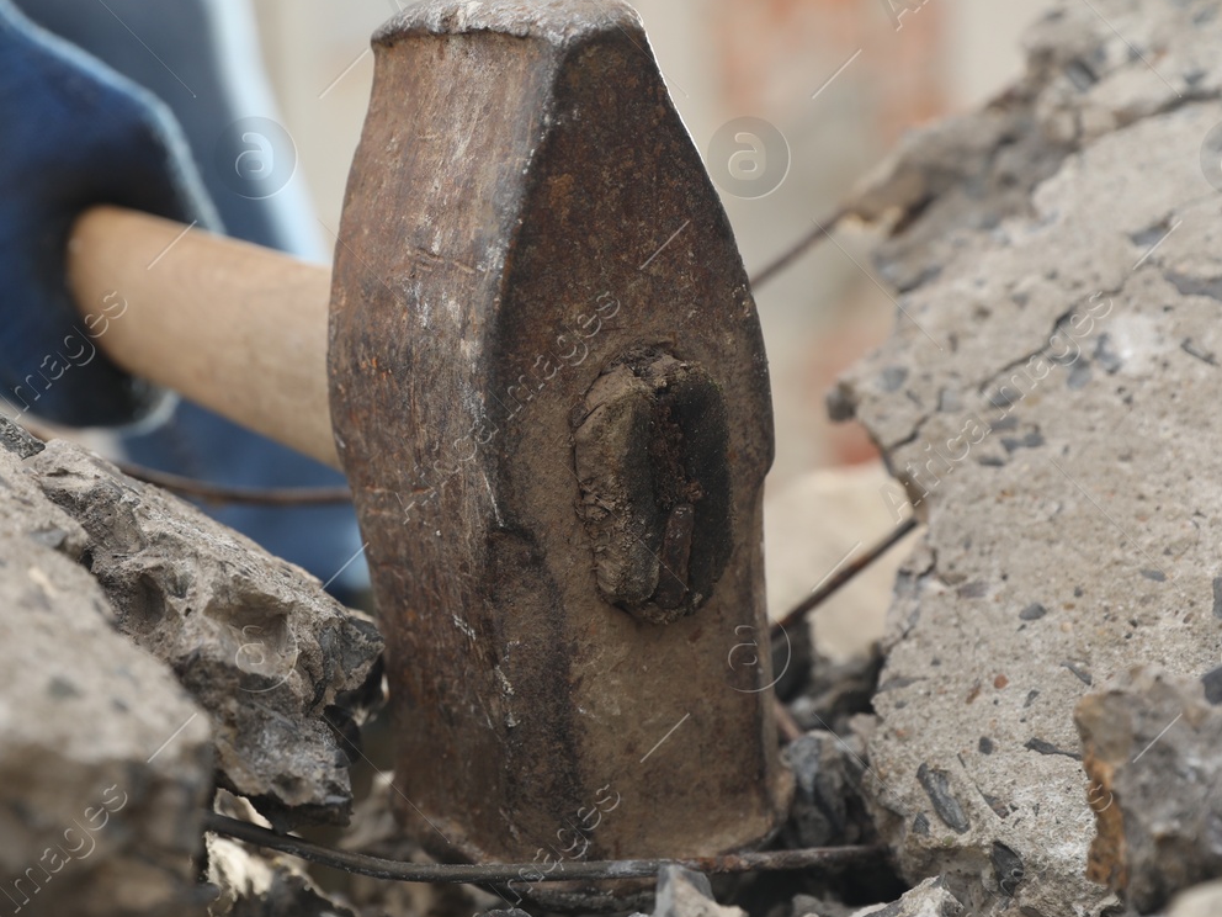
Of the two, the rusty rebar wire at (532, 865) and the wooden hammer handle, which one is farther back?
=> The wooden hammer handle, by depth.
The sledgehammer or the jeans: which one is nearer the camera?
=> The sledgehammer.
